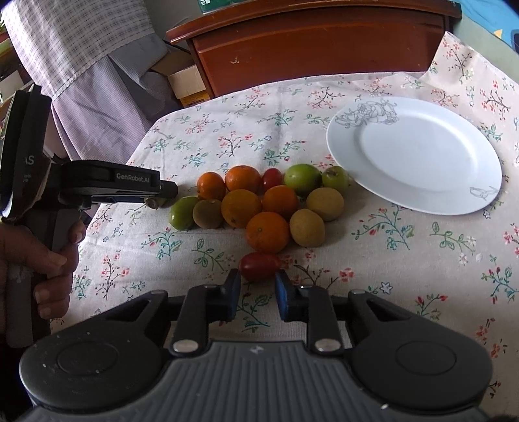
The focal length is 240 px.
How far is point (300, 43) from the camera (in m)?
0.306
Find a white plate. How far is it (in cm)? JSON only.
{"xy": [411, 151], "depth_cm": 20.7}
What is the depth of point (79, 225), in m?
0.157
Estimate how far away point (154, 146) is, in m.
0.371
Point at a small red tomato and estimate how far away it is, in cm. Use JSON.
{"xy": [256, 267], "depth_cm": 16.6}
